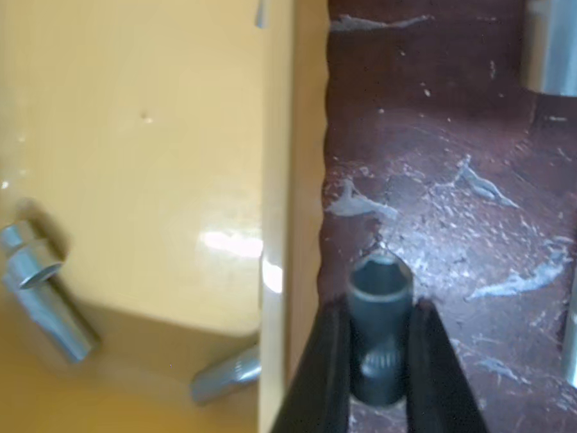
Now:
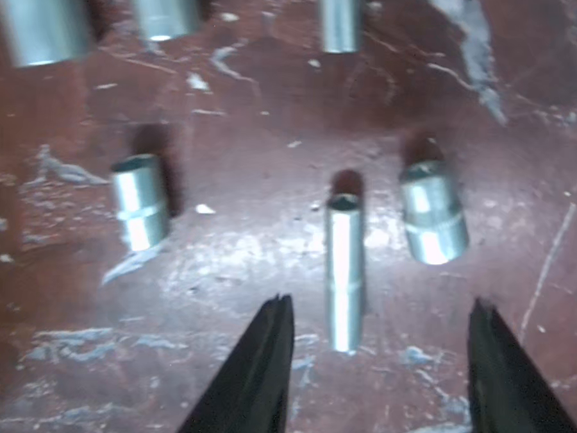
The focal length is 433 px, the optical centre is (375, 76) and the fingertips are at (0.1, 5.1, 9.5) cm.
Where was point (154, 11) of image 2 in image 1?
out of view
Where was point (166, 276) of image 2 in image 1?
[538, 310]
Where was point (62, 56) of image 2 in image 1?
[573, 92]
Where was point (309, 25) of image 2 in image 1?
out of view
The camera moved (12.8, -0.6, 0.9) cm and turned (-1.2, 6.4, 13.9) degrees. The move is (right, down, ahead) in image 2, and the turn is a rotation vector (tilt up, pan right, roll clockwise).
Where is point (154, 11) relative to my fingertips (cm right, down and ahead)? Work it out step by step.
Match in image 1: out of view, so can't triangulate
Estimated depth ≈ 11.6 cm
Right of the camera = (x − centre x) × depth / focal length = (154 − 375) × 11.6 / 433 = -5.9 cm
Down from the camera = (y − centre y) × depth / focal length = (11 − 76) × 11.6 / 433 = -1.7 cm
From the fingertips = (right, down, depth) − fingertips = (-5.9, -1.7, 11.6) − (0.1, 5.1, 9.5) = (-6.0, -6.8, 2.1) cm
Is that point where the fingertips would close? no
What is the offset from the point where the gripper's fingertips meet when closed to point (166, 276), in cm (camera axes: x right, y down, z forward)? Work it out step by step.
Match in image 1: (538, 310)
Lens distortion: small
With the camera's turn undone = (538, 310) rotated by (1.2, -6.4, -13.9) degrees = (531, 251)
Parallax in x = 531 − 166 = 365 px
Pixels from centre = 531 − 375 = 156 px
Depth = (focal length × move right − pixels from centre × move ahead) / parallax = (433 × 12.8 − 156 × 0.9) / 365 = (5542.4 − 140.4) / 365 = 5402 / 365 = 14.8 cm
Right of the camera ≈ -7.1 cm
Down from the camera ≈ 6.4 cm
From the fingertips = (right, down, depth) − fingertips = (-7.1, 6.4, 14.8) − (0.1, 5.1, 9.5) = (-7.2, 1.3, 5.3) cm
Is that point where the fingertips would close? no
